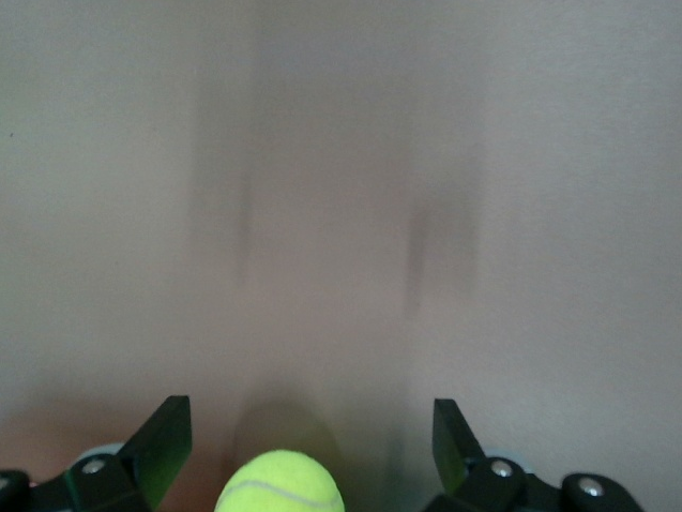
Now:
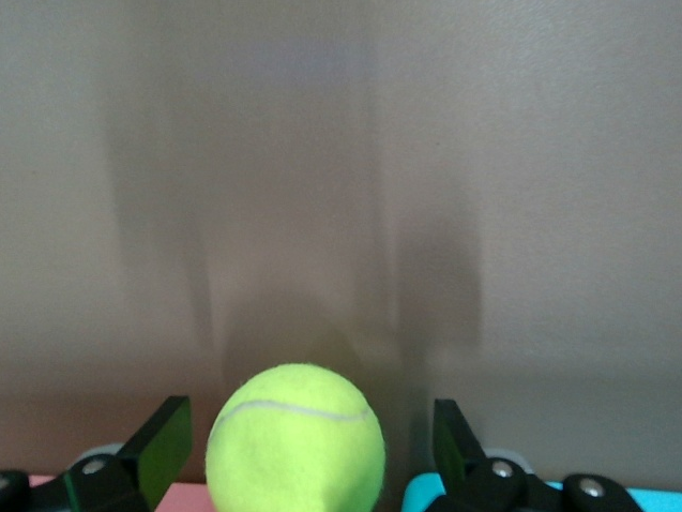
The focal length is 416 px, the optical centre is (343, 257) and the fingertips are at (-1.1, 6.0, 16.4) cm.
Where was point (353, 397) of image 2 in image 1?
[327, 488]
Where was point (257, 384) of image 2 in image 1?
[259, 466]
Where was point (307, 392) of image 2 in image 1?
[294, 481]
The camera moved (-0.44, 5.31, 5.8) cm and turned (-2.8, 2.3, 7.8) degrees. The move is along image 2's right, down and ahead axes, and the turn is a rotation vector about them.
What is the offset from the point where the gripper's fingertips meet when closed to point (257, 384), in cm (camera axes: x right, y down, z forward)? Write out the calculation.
In image 1: (259, 466)
Lens distortion: small
With the camera's turn undone = (259, 466) rotated by (2.8, -2.3, -7.8) degrees = (271, 453)
Disparity in y = 453 - 384 = 69 px
Pixels from centre = 453 - 257 = 196 px
Depth = (focal length · move down - pixels from centre · move ahead) / disparity = (416 · 5.31 - 196 · 5.8) / 69 = (2208.96 - 1136.8) / 69 = 1072.16 / 69 = 15.5 cm
Right of the camera = (x - centre x) · depth / focal length = (257 - 343) · 15.5 / 416 = -3.2 cm
Down from the camera = (y - centre y) · depth / focal length = (384 - 257) · 15.5 / 416 = 4.7 cm
Offset = (right, down, depth) - fingertips = (-3.2, 4.7, 15.5) - (-1.1, 6.0, 16.4) = (-2.1, -1.3, -0.9) cm
Is that point where the fingertips would close? maybe
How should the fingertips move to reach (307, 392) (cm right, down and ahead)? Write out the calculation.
In image 1: (294, 481)
Lens distortion: small
With the camera's turn undone = (294, 481) rotated by (2.8, -2.3, -7.8) degrees = (307, 462)
Disparity in y = 462 - 392 = 70 px
Pixels from centre = 462 - 257 = 205 px
Depth = (focal length · move down - pixels from centre · move ahead) / disparity = (416 · 5.31 - 205 · 5.8) / 70 = (2208.96 - 1189) / 70 = 1019.96 / 70 = 14.6 cm
Right of the camera = (x - centre x) · depth / focal length = (307 - 343) · 14.6 / 416 = -1.3 cm
Down from the camera = (y - centre y) · depth / focal length = (392 - 257) · 14.6 / 416 = 4.7 cm
Offset = (right, down, depth) - fingertips = (-1.3, 4.7, 14.6) - (-1.1, 6.0, 16.4) = (-0.2, -1.3, -1.8) cm
Is that point where the fingertips would close? maybe
